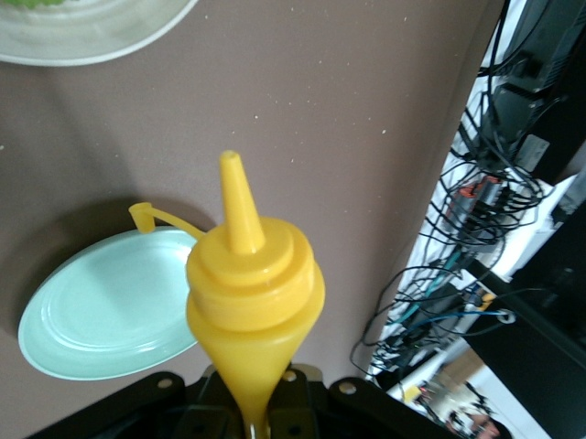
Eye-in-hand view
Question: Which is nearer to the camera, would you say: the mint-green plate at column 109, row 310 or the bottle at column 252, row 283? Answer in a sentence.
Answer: Comparing the mint-green plate at column 109, row 310 and the bottle at column 252, row 283, the smaller distance from the camera belongs to the bottle.

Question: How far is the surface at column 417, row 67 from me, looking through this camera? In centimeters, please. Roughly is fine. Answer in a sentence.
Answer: The surface at column 417, row 67 appears at a camera distance of 38 centimeters.

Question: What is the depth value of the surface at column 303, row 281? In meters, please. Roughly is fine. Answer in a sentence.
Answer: The estimated depth of the surface at column 303, row 281 from the camera is 0.09 meters.

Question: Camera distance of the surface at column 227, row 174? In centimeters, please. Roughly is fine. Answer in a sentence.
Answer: In camera coordinates, the surface at column 227, row 174 has a depth of 9 centimeters.

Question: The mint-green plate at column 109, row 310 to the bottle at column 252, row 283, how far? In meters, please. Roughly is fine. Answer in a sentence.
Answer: A straight line from the mint-green plate at column 109, row 310 to the bottle at column 252, row 283 would be 0.31 meters long.

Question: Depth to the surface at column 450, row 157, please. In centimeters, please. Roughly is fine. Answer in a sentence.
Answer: The range from the camera to the surface at column 450, row 157 is 55 centimeters.

